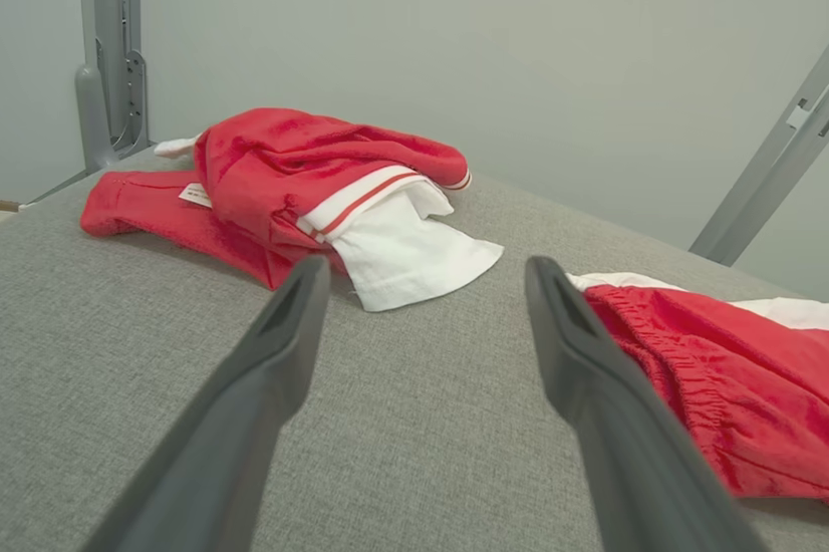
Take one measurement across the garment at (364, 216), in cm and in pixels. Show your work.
True size ≈ 22.5 cm
Edge pixels: (170, 171), (501, 248)
Size in the image = √((501 − 170)² + (248 − 171)²) = 340 px
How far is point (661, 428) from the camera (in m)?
0.067
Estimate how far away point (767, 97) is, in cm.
64.5
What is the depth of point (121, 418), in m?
0.197
